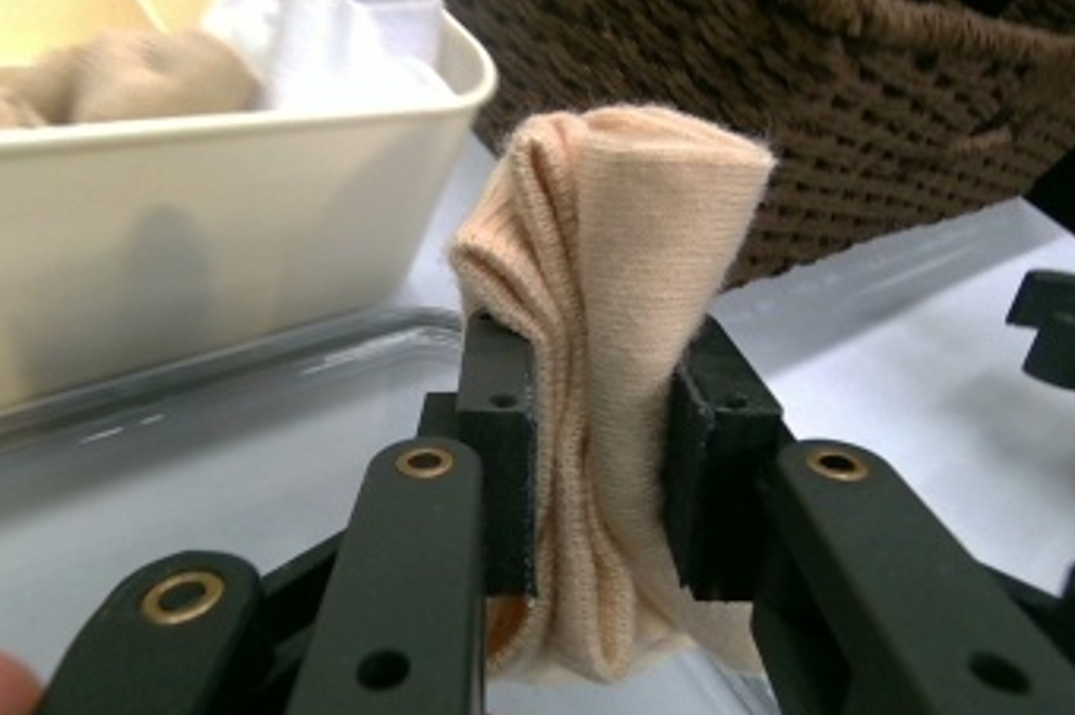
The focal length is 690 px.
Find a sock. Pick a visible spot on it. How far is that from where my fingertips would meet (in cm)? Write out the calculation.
Where the fingertips would meet: pixel (578, 360), depth ~ 11.2 cm
Sock: pixel (608, 397), depth ~ 9.2 cm
Ahead = object depth - fingertip depth = 9.2 - 11.2 = -2.0 cm
Right of the fingertips ~ 0.2 cm
Down from the fingertips ~ 0.5 cm
Distance = sqrt(ahead**2 + right**2 + down**2) = sqrt((-2.0)**2 + 0.2**2 + 0.5**2) = 2.1 cm
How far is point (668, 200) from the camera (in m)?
0.080
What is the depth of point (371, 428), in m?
0.186
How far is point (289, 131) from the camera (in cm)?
13.8
